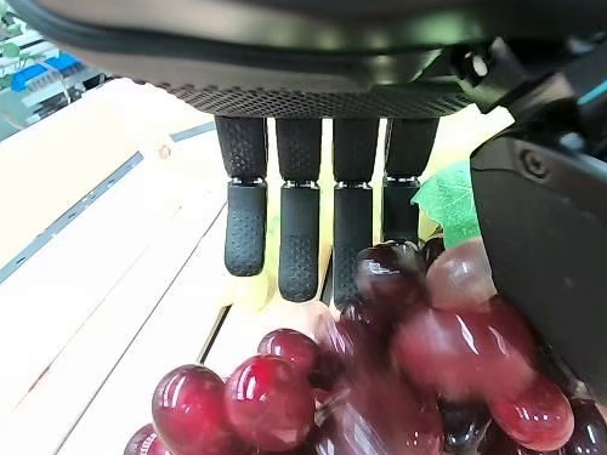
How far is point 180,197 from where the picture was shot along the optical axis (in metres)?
0.374

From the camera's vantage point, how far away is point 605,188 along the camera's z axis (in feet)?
0.163

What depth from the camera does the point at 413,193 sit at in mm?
140

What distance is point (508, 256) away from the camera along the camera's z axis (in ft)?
0.235

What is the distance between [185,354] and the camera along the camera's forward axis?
0.215 meters

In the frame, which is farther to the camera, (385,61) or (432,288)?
(432,288)

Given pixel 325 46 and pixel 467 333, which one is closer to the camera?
pixel 325 46

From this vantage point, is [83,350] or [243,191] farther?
[83,350]

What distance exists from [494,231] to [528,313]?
2.0cm

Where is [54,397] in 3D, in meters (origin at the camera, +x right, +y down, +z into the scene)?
(-0.145, 0.099, 0.220)

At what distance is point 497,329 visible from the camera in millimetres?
76

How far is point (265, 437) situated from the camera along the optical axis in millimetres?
73

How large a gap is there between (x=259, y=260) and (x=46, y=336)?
0.213m

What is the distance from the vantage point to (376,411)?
80mm

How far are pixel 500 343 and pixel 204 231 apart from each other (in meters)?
0.270

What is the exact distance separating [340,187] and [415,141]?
0.031 m

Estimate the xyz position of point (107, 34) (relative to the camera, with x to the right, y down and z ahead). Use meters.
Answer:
(-0.027, -0.027, 0.053)
